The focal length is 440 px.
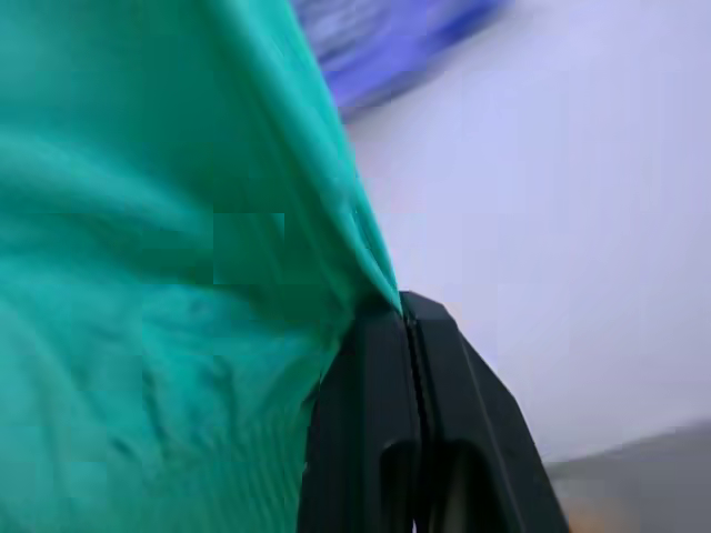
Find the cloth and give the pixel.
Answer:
(167, 278)

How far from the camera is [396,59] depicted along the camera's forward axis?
1.184 ft

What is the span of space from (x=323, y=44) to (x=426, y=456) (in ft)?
1.157

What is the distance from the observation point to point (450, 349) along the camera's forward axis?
0.072 m

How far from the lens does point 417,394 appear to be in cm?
6.8

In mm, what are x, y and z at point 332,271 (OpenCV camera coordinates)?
(-4, 1, 86)

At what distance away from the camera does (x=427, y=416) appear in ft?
0.210

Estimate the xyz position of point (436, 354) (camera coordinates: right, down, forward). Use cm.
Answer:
(1.4, 1.4, 7.1)

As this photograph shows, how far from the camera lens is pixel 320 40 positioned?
347mm

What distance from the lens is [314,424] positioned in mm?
64

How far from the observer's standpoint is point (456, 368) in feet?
0.227

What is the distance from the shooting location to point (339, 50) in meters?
0.351
